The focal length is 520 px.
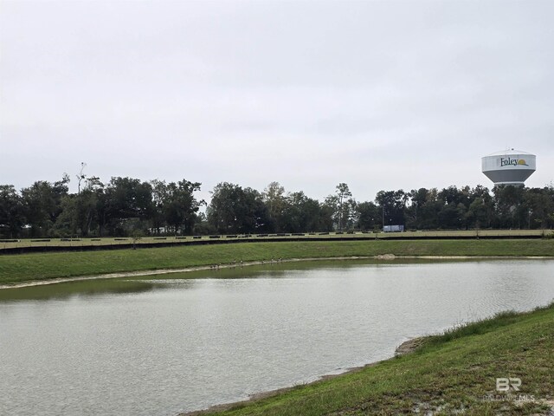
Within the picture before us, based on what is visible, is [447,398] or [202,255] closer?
[447,398]

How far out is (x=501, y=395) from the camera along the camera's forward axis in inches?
454

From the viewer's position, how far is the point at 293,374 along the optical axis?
1884 centimetres

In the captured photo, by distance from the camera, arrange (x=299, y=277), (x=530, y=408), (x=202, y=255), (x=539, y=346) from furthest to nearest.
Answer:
(x=202, y=255)
(x=299, y=277)
(x=539, y=346)
(x=530, y=408)

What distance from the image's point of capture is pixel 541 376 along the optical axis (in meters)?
12.6

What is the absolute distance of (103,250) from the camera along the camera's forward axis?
7100cm

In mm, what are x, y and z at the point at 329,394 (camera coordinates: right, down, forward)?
(1378, 4907, 13797)

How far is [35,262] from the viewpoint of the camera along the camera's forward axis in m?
58.1

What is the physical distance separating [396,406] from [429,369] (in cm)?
343

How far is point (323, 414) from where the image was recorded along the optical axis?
12062 millimetres

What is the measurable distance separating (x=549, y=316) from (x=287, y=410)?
46.2ft

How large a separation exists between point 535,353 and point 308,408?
276 inches

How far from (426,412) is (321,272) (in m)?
52.6

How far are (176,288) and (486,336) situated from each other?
3402 cm

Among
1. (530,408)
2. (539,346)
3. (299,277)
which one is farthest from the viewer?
(299,277)

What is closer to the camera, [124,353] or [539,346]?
[539,346]

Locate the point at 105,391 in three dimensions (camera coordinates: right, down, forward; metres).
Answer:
(-5.74, 6.12, 17.53)

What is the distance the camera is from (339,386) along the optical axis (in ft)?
49.2

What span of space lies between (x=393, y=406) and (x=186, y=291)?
117ft

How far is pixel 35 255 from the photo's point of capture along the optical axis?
6116 cm

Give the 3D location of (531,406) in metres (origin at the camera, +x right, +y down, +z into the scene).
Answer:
(5.19, 4.06, 10.71)

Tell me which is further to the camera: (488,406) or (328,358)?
(328,358)

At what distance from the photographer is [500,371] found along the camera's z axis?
1341 centimetres
